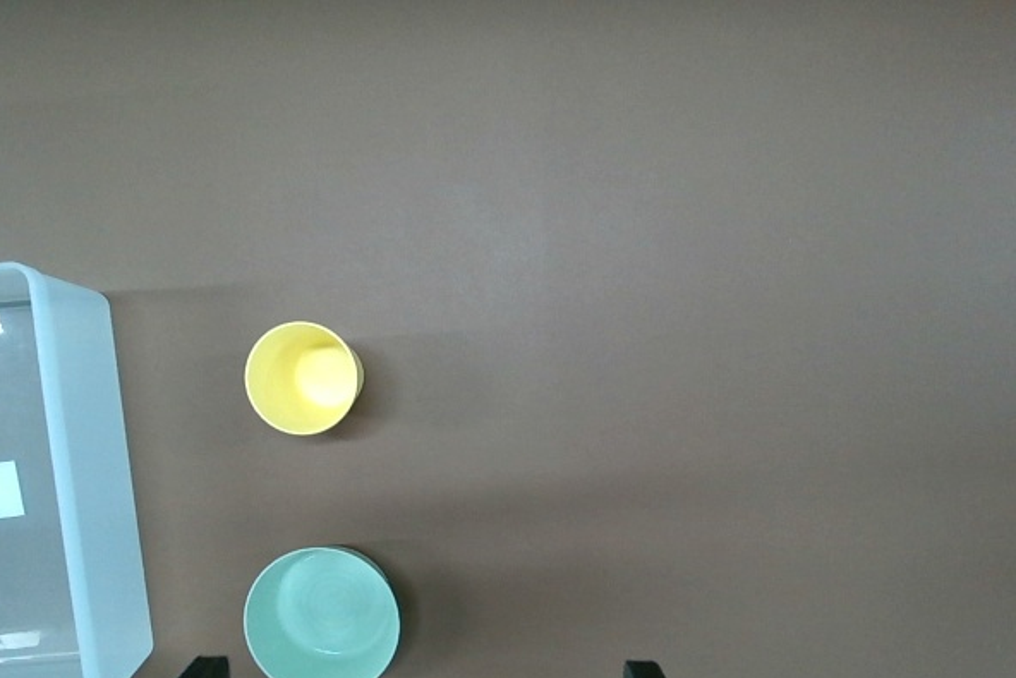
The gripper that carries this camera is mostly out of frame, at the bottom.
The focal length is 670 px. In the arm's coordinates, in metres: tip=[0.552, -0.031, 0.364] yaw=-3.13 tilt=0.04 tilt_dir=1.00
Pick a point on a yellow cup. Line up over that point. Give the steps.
Yellow cup: pixel (304, 376)
Going straight down, the gripper lands at: (470, 440)
Offset right in the image ≈ -0.131 m
Offset up in the image ≈ 0.054 m
Image right, in the arm's axes = (cos(yaw), sin(yaw)) = (cos(-3.13), sin(-3.13)) = (-1.000, -0.012)
Image up, in the arm's axes = (-sin(yaw), cos(yaw)) = (0.012, -1.000)
Move = offset right * image right + offset up * image up = -0.131 * (-1.000, -0.012) + 0.054 * (0.012, -1.000) = (0.132, -0.052) m
New position = tip + move = (0.552, -0.031) + (0.132, -0.052) = (0.684, -0.083) m
Distance to move = sqrt(0.132^2 + (-0.052)^2) = 0.142 m
Lined up before moving (within 0.02 m)? 0.142 >= 0.02, so no
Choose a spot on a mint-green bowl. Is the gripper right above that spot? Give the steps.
Mint-green bowl: pixel (323, 625)
Going straight down, the gripper lands at: (470, 440)
Offset right in the image ≈ -0.126 m
Offset up in the image ≈ -0.156 m
Image right, in the arm's axes = (cos(yaw), sin(yaw)) = (cos(-3.13), sin(-3.13)) = (-1.000, -0.012)
Image up, in the arm's axes = (-sin(yaw), cos(yaw)) = (0.012, -1.000)
Move = offset right * image right + offset up * image up = -0.126 * (-1.000, -0.012) + (-0.156) * (0.012, -1.000) = (0.124, 0.158) m
New position = tip + move = (0.552, -0.031) + (0.124, 0.158) = (0.676, 0.127) m
Distance to move = sqrt(0.124^2 + 0.158^2) = 0.201 m
Lined up (within 0.02 m)? 0.201 >= 0.02, so no
